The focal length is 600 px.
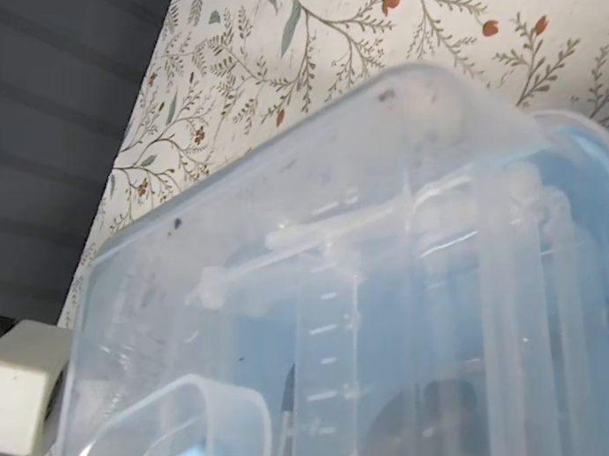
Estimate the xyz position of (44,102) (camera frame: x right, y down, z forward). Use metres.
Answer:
(-0.230, -0.107, 0.614)

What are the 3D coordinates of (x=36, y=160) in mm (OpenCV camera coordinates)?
(-240, -57, 621)

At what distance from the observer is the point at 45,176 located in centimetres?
62.8

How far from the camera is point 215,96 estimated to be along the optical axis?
470mm

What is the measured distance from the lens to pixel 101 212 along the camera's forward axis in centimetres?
60.8

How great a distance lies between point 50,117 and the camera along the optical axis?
0.62m

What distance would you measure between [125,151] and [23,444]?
1.411ft

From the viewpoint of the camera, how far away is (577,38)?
0.721ft

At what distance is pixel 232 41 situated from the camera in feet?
1.55

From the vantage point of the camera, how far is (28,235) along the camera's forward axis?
24.96 inches

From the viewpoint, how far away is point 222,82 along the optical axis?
1.542 feet

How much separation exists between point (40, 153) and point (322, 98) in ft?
1.19

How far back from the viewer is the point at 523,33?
0.24m

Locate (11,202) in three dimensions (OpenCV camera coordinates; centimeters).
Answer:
(-26.1, -2.1, 62.2)
